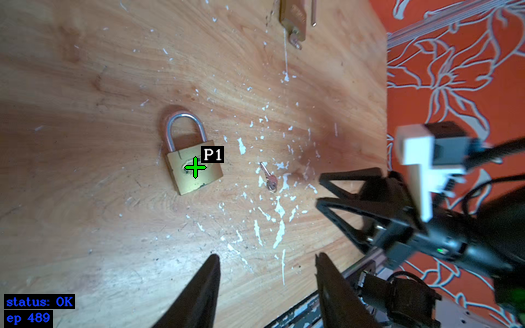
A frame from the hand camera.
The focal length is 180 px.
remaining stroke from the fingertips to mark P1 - 9.6 cm.
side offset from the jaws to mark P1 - Left: 6.8 cm.
